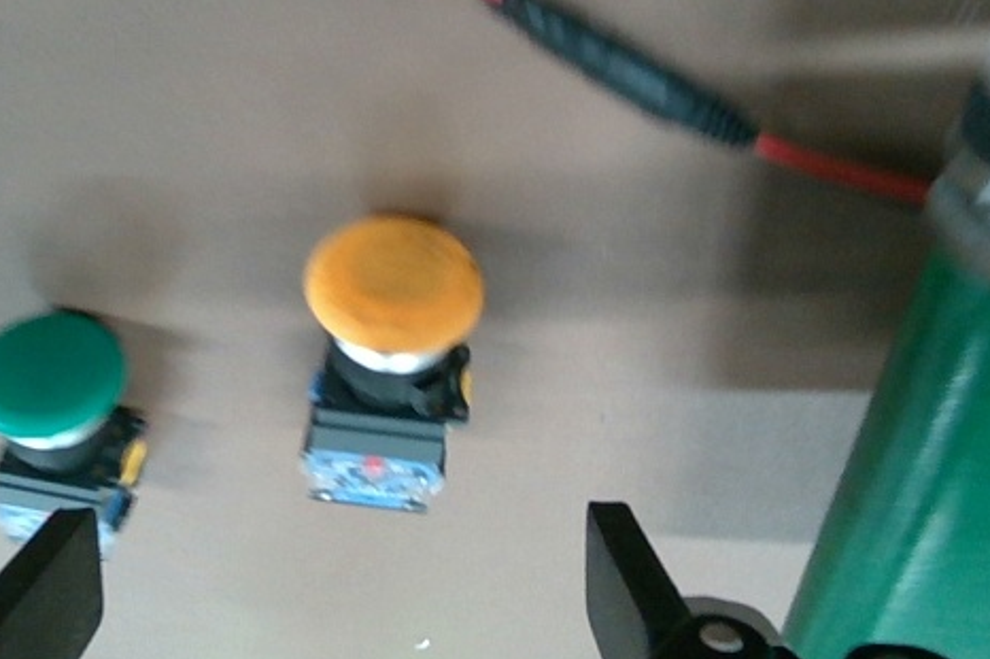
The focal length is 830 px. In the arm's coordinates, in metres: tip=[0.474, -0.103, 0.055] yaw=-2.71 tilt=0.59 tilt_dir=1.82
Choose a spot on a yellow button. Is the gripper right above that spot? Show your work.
Yellow button: at (389, 285)
Going straight down, the gripper lands at: (371, 388)
Error right in the image ≈ 0.004 m
Error up in the image ≈ 0.027 m
Image right, in the arm's axes = (cos(yaw), sin(yaw)) = (cos(-2.71), sin(-2.71)) = (-0.908, -0.418)
Image up, in the arm's axes = (-sin(yaw), cos(yaw)) = (0.418, -0.908)
Move = error right · image right + error up · image up = 0.004 · (-0.908, -0.418) + 0.027 · (0.418, -0.908) = (0.008, -0.026) m
Target = tip + move = (0.474, -0.103) + (0.008, -0.026) = (0.482, -0.129) m
Distance to move = √(0.008² + (-0.026)²) = 0.027 m
Lined up (within 0.02 m)? 0.027 ≥ 0.02, so no
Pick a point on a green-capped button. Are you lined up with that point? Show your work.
Green-capped button: at (49, 373)
Going straight down, the gripper lands at: (371, 388)
Error right in the image ≈ -0.087 m
Error up in the image ≈ -0.014 m
Image right, in the arm's axes = (cos(yaw), sin(yaw)) = (cos(-2.71), sin(-2.71)) = (-0.908, -0.418)
Image up, in the arm's axes = (-sin(yaw), cos(yaw)) = (0.418, -0.908)
Move = error right · image right + error up · image up = -0.087 · (-0.908, -0.418) + (-0.014) · (0.418, -0.908) = (0.073, 0.049) m
Target = tip + move = (0.474, -0.103) + (0.073, 0.049) = (0.547, -0.054) m
Distance to move = √(0.073² + 0.049²) = 0.088 m
Lined up (within 0.02 m)? 0.088 ≥ 0.02, so no
